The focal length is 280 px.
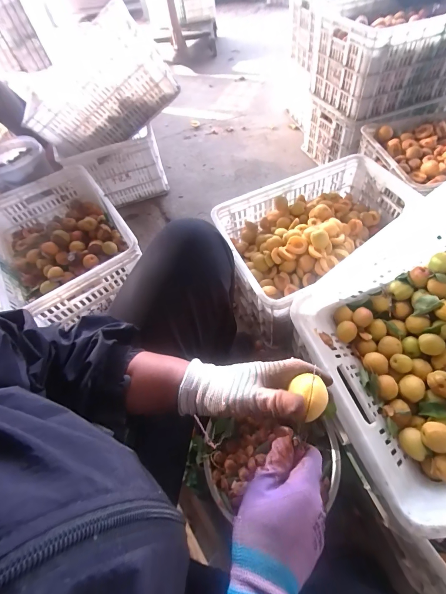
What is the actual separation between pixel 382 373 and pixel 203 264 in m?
0.397

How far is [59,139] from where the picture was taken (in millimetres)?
1167

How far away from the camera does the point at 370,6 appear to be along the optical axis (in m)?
0.803

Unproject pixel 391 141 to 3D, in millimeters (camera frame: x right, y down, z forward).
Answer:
(547, -510, 832)

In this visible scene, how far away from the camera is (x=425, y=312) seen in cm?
53.9

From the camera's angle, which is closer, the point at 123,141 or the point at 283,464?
the point at 283,464

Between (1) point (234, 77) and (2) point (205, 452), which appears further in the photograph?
(1) point (234, 77)

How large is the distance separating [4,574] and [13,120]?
1.772 meters

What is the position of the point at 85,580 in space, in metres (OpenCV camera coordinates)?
(-0.054, 0.111, 0.135)

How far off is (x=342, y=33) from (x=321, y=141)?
41.3 cm

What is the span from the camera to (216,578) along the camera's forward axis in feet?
1.250

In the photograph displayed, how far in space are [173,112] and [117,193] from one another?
1060mm

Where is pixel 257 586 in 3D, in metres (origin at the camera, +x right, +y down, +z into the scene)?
(0.029, 0.228, 0.263)

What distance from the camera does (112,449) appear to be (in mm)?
207

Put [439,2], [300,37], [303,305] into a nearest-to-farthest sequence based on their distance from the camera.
[303,305], [439,2], [300,37]

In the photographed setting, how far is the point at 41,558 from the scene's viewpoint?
133 millimetres

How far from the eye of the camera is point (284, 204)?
0.833 metres

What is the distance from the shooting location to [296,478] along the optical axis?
11.96 inches

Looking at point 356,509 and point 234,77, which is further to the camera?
point 234,77

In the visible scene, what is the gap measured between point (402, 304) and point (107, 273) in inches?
28.54

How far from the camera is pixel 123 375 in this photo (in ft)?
1.154

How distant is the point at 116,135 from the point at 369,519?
5.058 feet

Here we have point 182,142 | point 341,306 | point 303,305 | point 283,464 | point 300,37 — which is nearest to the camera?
point 283,464
